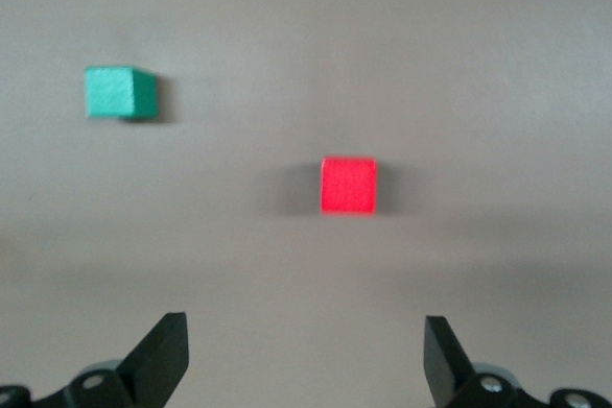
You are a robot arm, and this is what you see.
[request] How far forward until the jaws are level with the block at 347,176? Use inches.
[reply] 9.4
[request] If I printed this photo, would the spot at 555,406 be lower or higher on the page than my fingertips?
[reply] Lower.
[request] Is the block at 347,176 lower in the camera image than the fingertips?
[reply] Nope.
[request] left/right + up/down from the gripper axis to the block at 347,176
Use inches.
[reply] right 0.9; up 1.4
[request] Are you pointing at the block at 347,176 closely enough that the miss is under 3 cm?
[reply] Nope.
